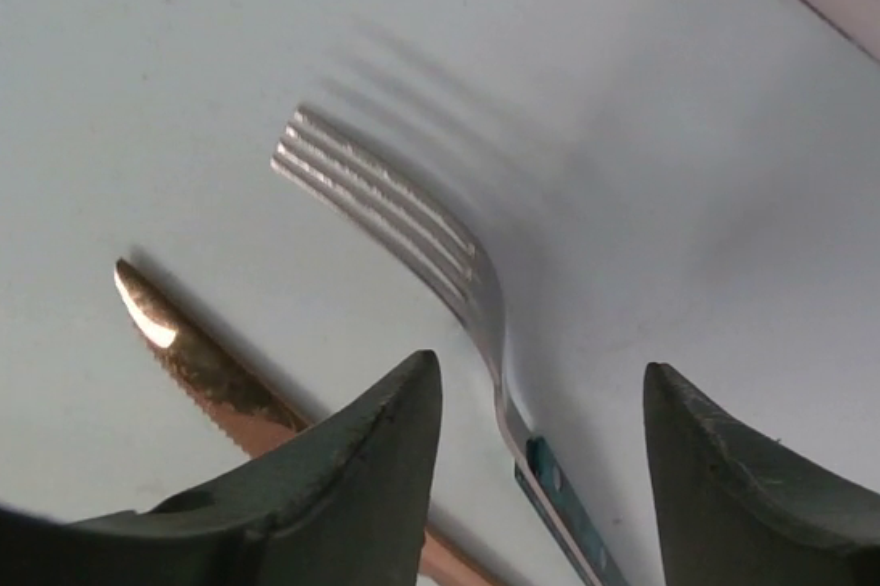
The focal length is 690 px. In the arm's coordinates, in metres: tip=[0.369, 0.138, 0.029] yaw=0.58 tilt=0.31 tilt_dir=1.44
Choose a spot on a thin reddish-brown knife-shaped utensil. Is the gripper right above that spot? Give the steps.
Thin reddish-brown knife-shaped utensil: at (229, 392)
Going straight down, the gripper lands at: (521, 333)
Gap right in the picture: about -0.067 m
Gap up in the picture: about -0.005 m
Picture right, in the arm's axes = (cos(yaw), sin(yaw)) = (cos(0.58), sin(0.58)) = (0.836, 0.548)
Picture up, in the arm's axes = (-sin(yaw), cos(yaw)) = (-0.548, 0.836)
Move = gap right * picture right + gap up * picture up = -0.067 * (0.836, 0.548) + (-0.005) * (-0.548, 0.836) = (-0.053, -0.041) m
New position = tip + move = (0.369, 0.138) + (-0.053, -0.041) = (0.316, 0.097) m
Distance to move = sqrt((-0.053)^2 + (-0.041)^2) = 0.067 m
Lined up (within 0.02 m)? 0.067 >= 0.02, so no
